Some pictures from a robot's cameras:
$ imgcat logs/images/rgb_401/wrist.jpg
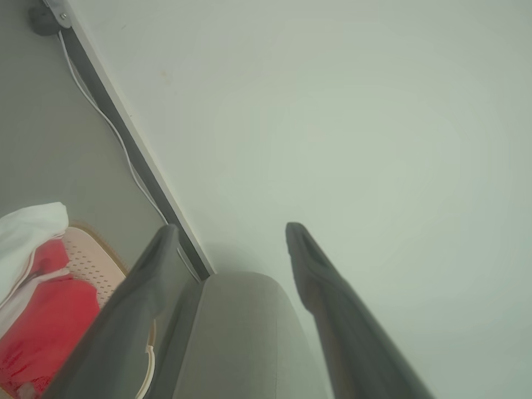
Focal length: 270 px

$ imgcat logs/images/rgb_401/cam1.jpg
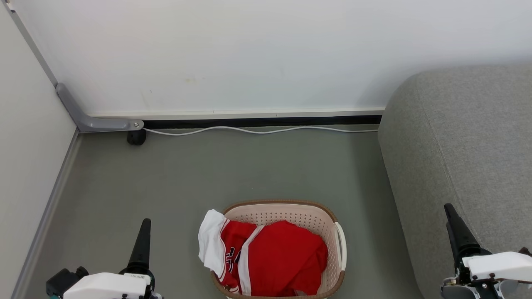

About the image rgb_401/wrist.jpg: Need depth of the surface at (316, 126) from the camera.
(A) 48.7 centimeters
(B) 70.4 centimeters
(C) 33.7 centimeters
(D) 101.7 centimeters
B
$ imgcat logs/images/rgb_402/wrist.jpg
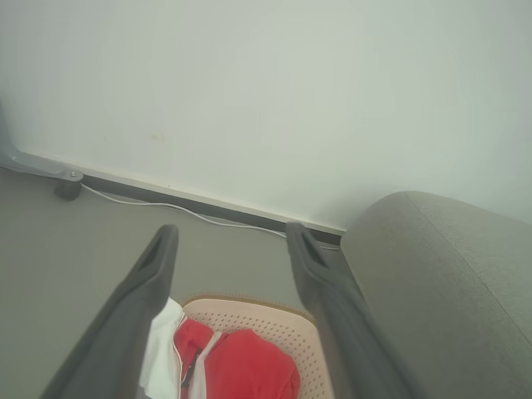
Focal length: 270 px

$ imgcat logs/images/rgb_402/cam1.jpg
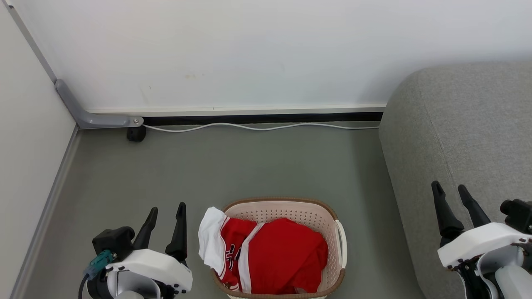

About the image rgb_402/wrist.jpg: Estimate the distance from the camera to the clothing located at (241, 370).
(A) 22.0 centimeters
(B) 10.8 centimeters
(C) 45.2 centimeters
C
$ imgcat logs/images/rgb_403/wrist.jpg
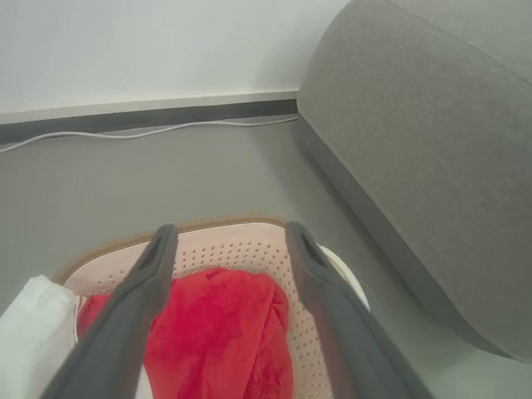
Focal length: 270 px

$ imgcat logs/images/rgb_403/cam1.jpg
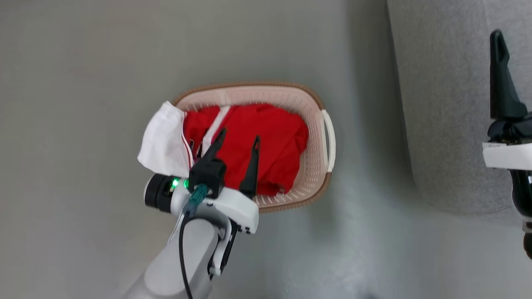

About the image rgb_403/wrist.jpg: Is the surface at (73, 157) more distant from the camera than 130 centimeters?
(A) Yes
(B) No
B
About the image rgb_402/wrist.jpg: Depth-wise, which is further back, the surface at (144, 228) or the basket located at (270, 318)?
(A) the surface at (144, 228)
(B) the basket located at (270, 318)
A
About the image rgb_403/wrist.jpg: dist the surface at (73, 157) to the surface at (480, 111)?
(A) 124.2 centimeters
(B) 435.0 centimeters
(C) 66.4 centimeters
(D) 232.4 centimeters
C
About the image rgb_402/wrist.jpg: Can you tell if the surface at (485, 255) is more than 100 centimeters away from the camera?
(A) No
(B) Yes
A
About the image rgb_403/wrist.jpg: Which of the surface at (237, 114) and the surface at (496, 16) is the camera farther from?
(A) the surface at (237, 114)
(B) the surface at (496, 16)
A
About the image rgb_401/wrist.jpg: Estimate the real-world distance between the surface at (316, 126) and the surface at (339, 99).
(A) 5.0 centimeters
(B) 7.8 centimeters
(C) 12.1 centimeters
B
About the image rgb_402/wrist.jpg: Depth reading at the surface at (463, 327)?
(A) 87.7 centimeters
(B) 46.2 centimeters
B
